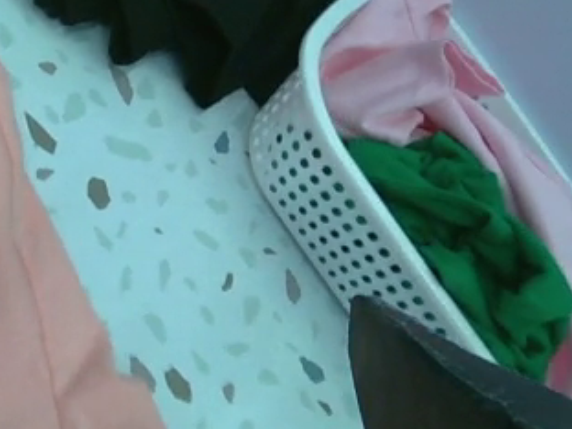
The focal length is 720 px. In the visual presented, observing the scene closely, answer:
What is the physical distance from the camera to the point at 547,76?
57.4 centimetres

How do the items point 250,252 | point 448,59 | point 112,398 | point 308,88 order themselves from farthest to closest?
point 448,59, point 250,252, point 308,88, point 112,398

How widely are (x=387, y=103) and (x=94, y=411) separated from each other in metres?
0.267

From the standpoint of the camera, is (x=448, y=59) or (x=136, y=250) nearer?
(x=136, y=250)

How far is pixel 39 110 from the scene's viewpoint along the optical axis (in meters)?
0.377

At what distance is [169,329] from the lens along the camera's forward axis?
0.385m

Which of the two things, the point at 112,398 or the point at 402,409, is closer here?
the point at 402,409

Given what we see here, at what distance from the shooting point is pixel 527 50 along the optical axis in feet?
1.869

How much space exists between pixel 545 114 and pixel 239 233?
284mm

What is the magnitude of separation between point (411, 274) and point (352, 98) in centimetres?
12.4

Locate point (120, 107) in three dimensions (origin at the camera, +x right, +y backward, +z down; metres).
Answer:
(-0.100, -0.419, -0.065)

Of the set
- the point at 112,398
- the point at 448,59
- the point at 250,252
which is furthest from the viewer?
the point at 448,59

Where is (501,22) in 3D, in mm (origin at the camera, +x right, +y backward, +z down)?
(161, -566, -146)

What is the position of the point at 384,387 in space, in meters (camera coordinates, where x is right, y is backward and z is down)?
(0.017, -0.129, 0.030)

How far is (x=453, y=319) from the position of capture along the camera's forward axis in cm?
41.6

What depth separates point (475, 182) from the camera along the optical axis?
0.455m

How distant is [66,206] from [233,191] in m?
0.125

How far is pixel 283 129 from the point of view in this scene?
0.437 meters

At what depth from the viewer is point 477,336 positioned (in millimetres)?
422

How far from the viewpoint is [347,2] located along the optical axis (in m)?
0.471

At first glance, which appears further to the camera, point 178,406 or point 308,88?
point 308,88

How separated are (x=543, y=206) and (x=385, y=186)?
0.327ft

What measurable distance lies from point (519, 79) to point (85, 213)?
1.218 ft
